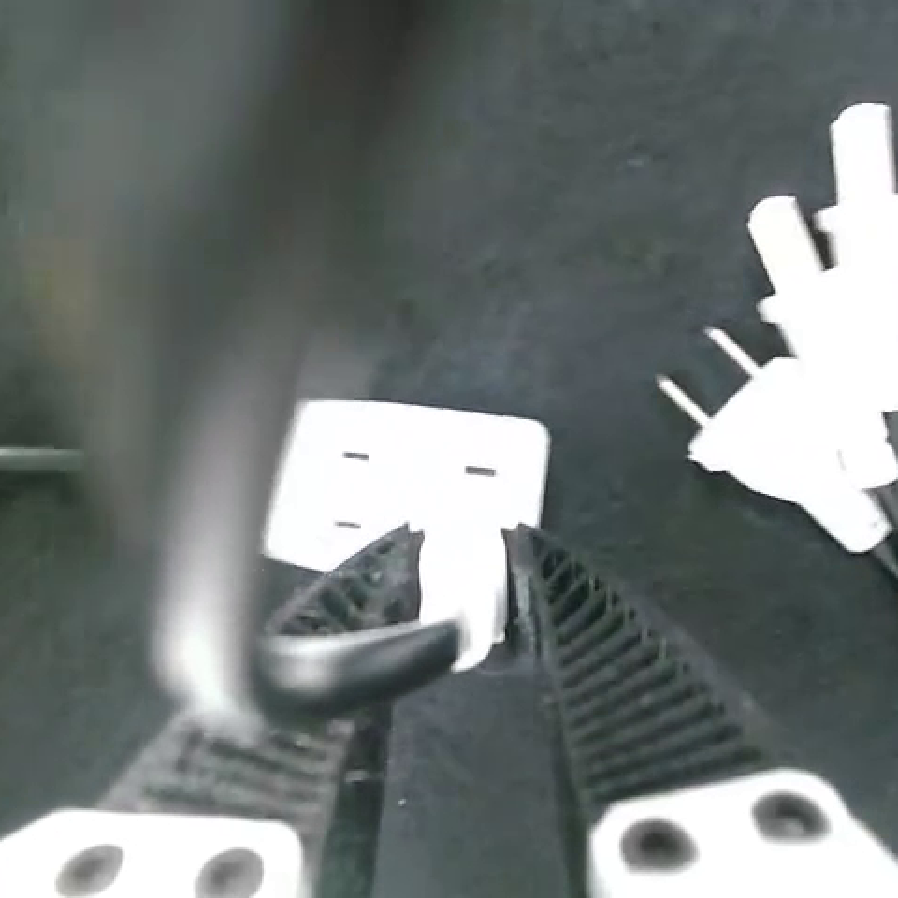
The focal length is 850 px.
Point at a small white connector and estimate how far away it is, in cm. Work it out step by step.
Location: (818, 313)
Edge pixels: (797, 357), (866, 320)
Size in pixels = √((866 − 797)² + (357 − 320)²) = 78 px
True size ≈ 1.4 cm
Distance = focal length × true size ÷ size in pixels = 850 × 1.4 ÷ 78 = 15.3 cm
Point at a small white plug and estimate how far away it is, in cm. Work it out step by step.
Location: (767, 438)
Edge pixels: (754, 489), (811, 390)
Size in pixels = √((811 − 754)² + (489 − 390)²) = 114 px
True size ≈ 2.2 cm
Distance = focal length × true size ÷ size in pixels = 850 × 2.2 ÷ 114 = 16.4 cm
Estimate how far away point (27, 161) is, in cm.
15.9
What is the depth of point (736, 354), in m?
0.162
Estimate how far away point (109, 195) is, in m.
0.160
